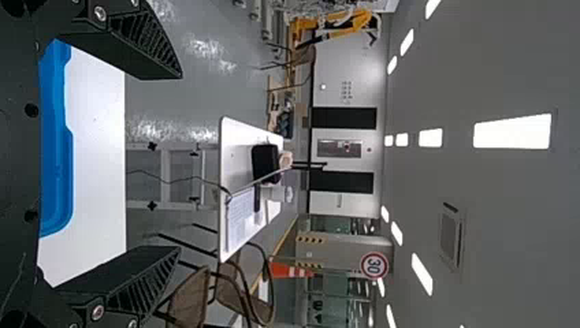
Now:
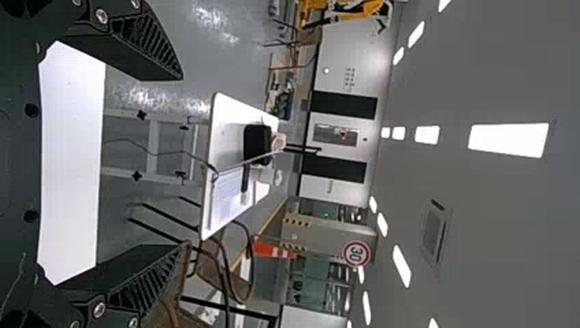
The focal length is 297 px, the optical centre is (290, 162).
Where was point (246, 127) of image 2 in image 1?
[254, 148]
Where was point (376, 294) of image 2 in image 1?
[399, 306]
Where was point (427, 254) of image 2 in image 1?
[447, 259]
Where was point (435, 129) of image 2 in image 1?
[438, 132]
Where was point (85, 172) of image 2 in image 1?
[112, 202]
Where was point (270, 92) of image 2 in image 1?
[270, 113]
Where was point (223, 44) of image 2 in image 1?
[222, 71]
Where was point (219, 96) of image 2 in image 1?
[225, 120]
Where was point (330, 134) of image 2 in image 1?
[334, 148]
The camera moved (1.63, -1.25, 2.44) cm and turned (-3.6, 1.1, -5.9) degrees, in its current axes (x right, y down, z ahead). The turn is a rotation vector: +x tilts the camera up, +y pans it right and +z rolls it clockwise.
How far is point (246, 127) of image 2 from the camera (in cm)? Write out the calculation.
In image 1: (254, 148)
Lens distortion: small
Corrected for the turn = (254, 148) rotated by (3.6, -1.1, 5.9) degrees = (251, 125)
Shift in x = 251 - 246 = 5 px, too small to triangulate
Depth ≈ 152.5 cm
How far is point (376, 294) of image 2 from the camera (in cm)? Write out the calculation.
In image 1: (399, 306)
Lens distortion: small
Corrected for the turn = (399, 306) rotated by (3.6, -1.1, 5.9) degrees = (376, 292)
Shift in y = 292 - 294 = -2 px, too small to triangulate
Depth ≈ 677.5 cm
